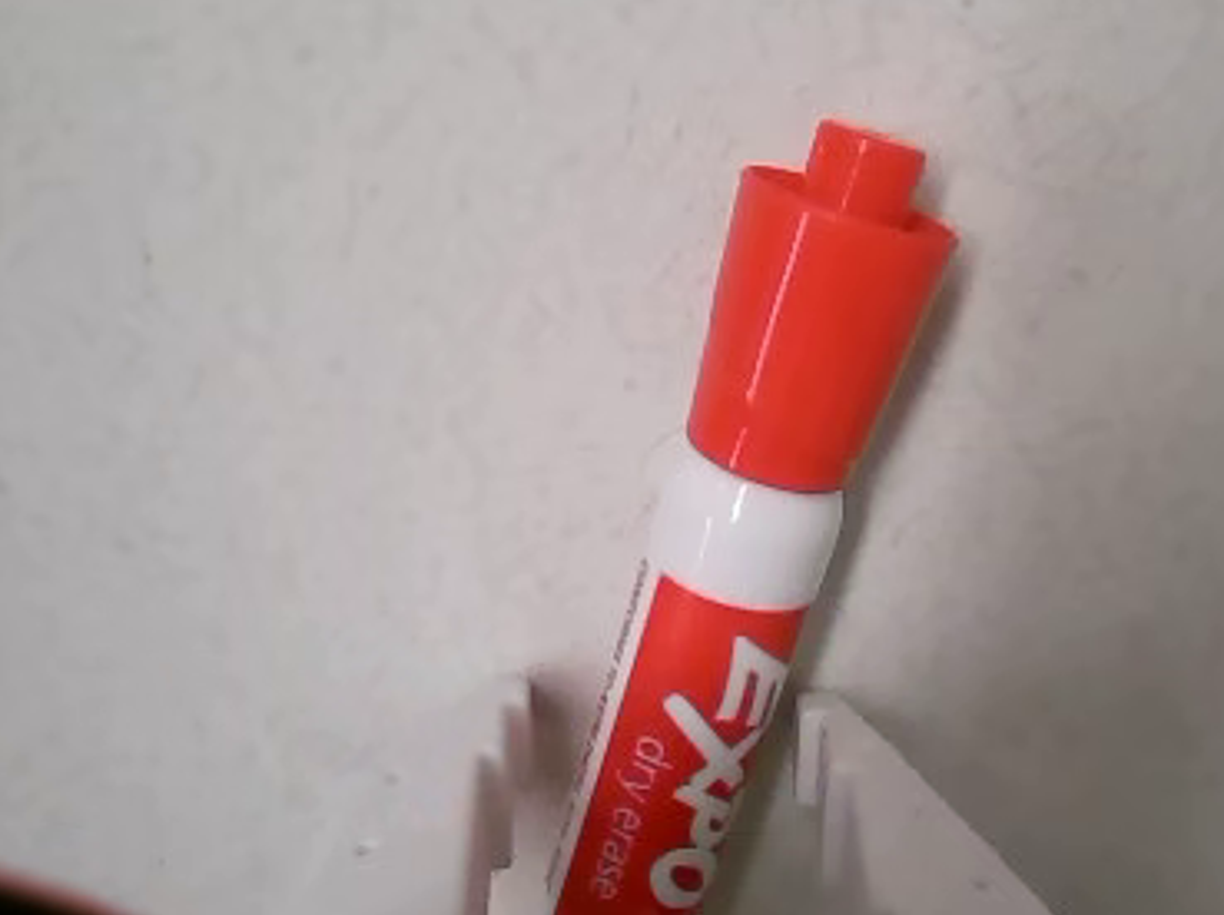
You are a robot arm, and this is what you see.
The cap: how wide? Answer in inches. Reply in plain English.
From the image, the width of the cap is estimated at 0.7 inches.
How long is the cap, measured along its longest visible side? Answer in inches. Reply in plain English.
At its longest, the cap measures roughly 1.3 inches.
